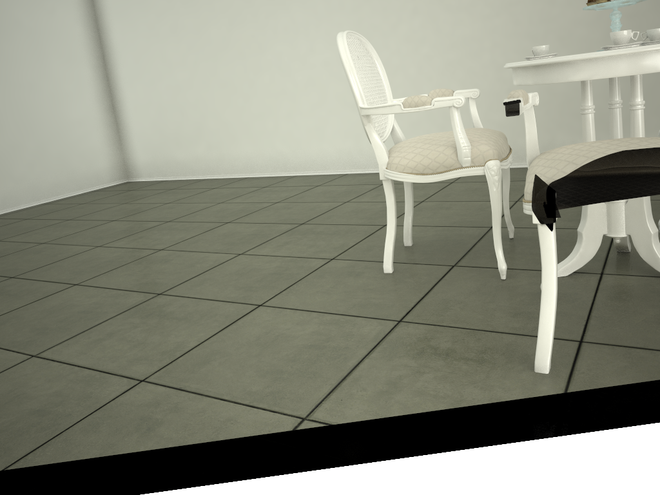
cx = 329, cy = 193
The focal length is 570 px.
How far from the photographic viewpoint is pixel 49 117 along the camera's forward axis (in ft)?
20.2

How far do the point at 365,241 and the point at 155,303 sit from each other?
112 cm

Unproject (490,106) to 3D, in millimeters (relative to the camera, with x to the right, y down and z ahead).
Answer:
(1295, -704, 4602)

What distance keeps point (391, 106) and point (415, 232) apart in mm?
1018

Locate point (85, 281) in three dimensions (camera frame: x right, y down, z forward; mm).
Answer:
(-1272, 459, 2960)

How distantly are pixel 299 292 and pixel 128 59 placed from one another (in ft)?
16.7

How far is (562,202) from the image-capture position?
154cm

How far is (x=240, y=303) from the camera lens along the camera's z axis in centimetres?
236

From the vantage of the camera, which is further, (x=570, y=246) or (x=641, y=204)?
(x=570, y=246)

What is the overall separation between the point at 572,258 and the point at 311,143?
3.62 m

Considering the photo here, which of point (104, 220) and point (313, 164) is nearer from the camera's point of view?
point (104, 220)

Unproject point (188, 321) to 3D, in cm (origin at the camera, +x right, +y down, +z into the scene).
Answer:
(-56, 50, 223)

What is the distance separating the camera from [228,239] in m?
3.46

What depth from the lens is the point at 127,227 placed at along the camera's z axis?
13.9 ft

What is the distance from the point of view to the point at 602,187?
1.65 meters

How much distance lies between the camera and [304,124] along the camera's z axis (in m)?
5.54

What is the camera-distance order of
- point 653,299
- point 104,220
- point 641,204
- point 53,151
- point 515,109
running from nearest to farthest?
point 515,109 → point 653,299 → point 641,204 → point 104,220 → point 53,151

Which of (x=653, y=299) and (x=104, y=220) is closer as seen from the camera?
(x=653, y=299)

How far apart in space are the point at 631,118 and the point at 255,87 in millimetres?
4213

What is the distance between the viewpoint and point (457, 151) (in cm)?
220

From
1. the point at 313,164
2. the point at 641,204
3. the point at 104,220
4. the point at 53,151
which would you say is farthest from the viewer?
the point at 53,151

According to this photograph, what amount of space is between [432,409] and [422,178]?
1051 millimetres

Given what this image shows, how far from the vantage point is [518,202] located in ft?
11.3
